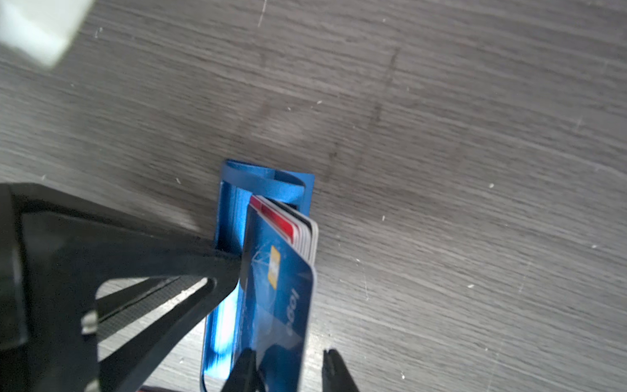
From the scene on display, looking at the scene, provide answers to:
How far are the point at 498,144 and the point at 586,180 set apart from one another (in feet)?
0.13

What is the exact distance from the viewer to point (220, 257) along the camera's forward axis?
0.12m

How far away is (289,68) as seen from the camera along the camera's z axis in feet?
0.43

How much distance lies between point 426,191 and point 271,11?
105 mm

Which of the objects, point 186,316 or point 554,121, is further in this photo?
point 554,121

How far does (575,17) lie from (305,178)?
0.415 feet

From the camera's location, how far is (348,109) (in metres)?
0.13

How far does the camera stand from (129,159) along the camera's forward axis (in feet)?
0.46

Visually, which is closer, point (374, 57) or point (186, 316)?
point (186, 316)

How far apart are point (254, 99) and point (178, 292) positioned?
0.303 ft

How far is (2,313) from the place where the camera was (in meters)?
0.06

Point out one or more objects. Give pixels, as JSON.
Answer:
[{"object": "plastic credit cards", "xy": [306, 235]}, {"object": "blue chip card", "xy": [278, 296]}, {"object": "red card", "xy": [278, 219]}]

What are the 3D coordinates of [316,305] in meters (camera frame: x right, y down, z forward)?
(0.001, 0.054, 0.149)

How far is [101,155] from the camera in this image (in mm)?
141

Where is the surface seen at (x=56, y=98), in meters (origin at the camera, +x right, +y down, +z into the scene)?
(-0.133, -0.047, 0.137)

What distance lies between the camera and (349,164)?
13.6 centimetres

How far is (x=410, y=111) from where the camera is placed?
13.2 cm
